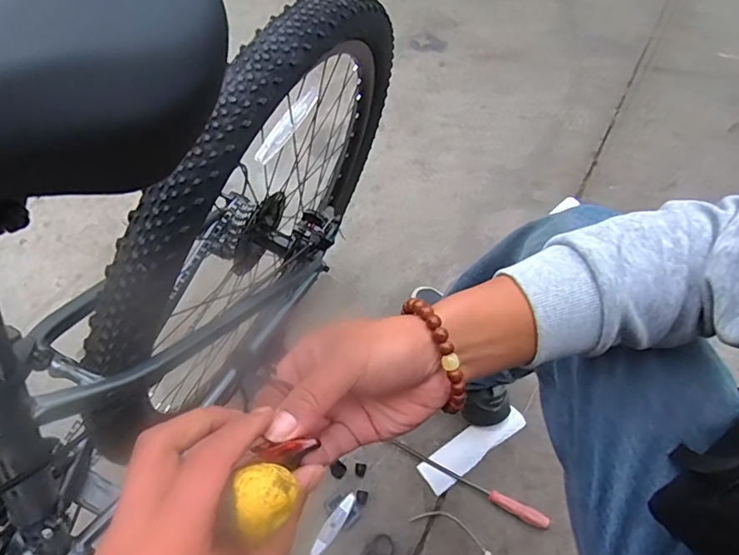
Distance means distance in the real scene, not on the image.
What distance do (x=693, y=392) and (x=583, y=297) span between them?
17.9 cm

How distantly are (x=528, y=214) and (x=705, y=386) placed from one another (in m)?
0.79

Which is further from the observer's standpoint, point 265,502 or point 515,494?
point 515,494

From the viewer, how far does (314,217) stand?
2.105ft

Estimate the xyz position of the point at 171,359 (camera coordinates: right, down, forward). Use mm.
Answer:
(-167, 69, 429)

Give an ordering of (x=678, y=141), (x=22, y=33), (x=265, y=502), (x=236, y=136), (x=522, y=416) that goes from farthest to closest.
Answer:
1. (x=678, y=141)
2. (x=522, y=416)
3. (x=236, y=136)
4. (x=265, y=502)
5. (x=22, y=33)

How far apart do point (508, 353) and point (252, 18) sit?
163.9 centimetres

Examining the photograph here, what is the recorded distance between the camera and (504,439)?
88.8 cm

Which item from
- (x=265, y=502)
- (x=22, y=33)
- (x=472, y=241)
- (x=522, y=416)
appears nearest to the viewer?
(x=22, y=33)

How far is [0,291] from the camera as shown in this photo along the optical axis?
101.5 cm

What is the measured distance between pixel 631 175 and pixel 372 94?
816mm

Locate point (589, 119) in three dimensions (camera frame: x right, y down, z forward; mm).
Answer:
(606, -435, 1397)

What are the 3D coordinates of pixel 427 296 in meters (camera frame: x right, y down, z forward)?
(0.116, 0.038, 1.008)

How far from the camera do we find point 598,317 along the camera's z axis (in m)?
0.35

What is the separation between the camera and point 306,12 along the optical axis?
1.473 feet

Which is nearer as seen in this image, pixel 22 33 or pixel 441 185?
pixel 22 33

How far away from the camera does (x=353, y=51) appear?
0.62 meters

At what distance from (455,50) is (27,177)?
5.166ft

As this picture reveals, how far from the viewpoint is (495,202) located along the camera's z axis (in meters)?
1.21

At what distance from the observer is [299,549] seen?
30.72 inches

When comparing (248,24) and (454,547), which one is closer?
(454,547)

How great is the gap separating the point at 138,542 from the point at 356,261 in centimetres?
88.8

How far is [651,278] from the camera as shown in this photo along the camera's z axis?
35.6 centimetres
